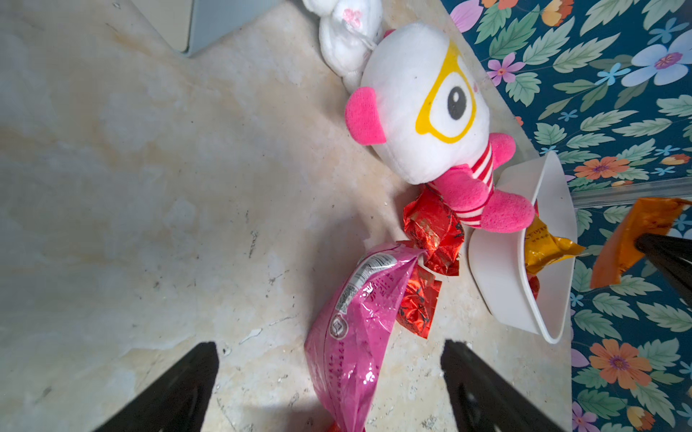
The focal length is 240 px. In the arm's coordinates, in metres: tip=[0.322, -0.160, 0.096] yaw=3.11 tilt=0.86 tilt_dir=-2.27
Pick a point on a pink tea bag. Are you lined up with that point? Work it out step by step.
Pink tea bag: pixel (349, 333)
Spot straight below the gripper: (262, 315)
Gap right in the picture ≈ 0.040 m
Gap up in the picture ≈ -0.009 m
Picture right, in the arm's axes = (cos(yaw), sin(yaw)) = (cos(3.11), sin(3.11)) = (-1.000, 0.032)
Picture up, in the arm's axes = (-sin(yaw), cos(yaw)) = (-0.032, -1.000)
Move = gap right * picture right + gap up * picture up = 0.040 * (-1.000, 0.032) + (-0.009) * (-0.032, -1.000) = (-0.040, 0.010) m
New position = tip + move = (0.322, -0.160) + (-0.040, 0.010) = (0.282, -0.150) m
Distance to move = sqrt((-0.040)^2 + 0.010^2) = 0.041 m
Lined up (within 0.02 m)? 0.041 >= 0.02, so no
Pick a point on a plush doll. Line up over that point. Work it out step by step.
Plush doll: pixel (416, 111)
Spot straight below the gripper: (262, 315)
Gap right in the picture ≈ 0.072 m
Gap up in the picture ≈ 0.126 m
Picture right, in the arm's axes = (cos(yaw), sin(yaw)) = (cos(3.11), sin(3.11)) = (-1.000, 0.032)
Picture up, in the arm's axes = (-sin(yaw), cos(yaw)) = (-0.032, -1.000)
Move = gap right * picture right + gap up * picture up = 0.072 * (-1.000, 0.032) + 0.126 * (-0.032, -1.000) = (-0.076, -0.124) m
New position = tip + move = (0.322, -0.160) + (-0.076, -0.124) = (0.246, -0.284) m
Distance to move = sqrt((-0.076)^2 + (-0.124)^2) = 0.145 m
Already lined up (within 0.02 m)? 0.145 >= 0.02, so no
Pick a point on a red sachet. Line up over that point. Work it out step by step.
Red sachet: pixel (433, 228)
Spot straight below the gripper: (262, 315)
Gap right in the picture ≈ 0.147 m
Gap up in the picture ≈ 0.061 m
Picture right, in the arm's axes = (cos(yaw), sin(yaw)) = (cos(3.11), sin(3.11)) = (-1.000, 0.032)
Picture up, in the arm's axes = (-sin(yaw), cos(yaw)) = (-0.032, -1.000)
Move = gap right * picture right + gap up * picture up = 0.147 * (-1.000, 0.032) + 0.061 * (-0.032, -1.000) = (-0.149, -0.056) m
New position = tip + move = (0.322, -0.160) + (-0.149, -0.056) = (0.173, -0.216) m
Distance to move = sqrt((-0.149)^2 + (-0.056)^2) = 0.159 m
Already lined up (within 0.02 m)? 0.159 >= 0.02, so no
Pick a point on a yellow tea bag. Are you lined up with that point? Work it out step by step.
Yellow tea bag: pixel (546, 249)
Spot straight below the gripper: (262, 315)
Gap right in the picture ≈ 0.276 m
Gap up in the picture ≈ 0.044 m
Picture right, in the arm's axes = (cos(yaw), sin(yaw)) = (cos(3.11), sin(3.11)) = (-1.000, 0.032)
Picture up, in the arm's axes = (-sin(yaw), cos(yaw)) = (-0.032, -1.000)
Move = gap right * picture right + gap up * picture up = 0.276 * (-1.000, 0.032) + 0.044 * (-0.032, -1.000) = (-0.277, -0.035) m
New position = tip + move = (0.322, -0.160) + (-0.277, -0.035) = (0.045, -0.195) m
Distance to move = sqrt((-0.277)^2 + (-0.035)^2) = 0.279 m
Lined up (within 0.02 m)? 0.279 >= 0.02, so no
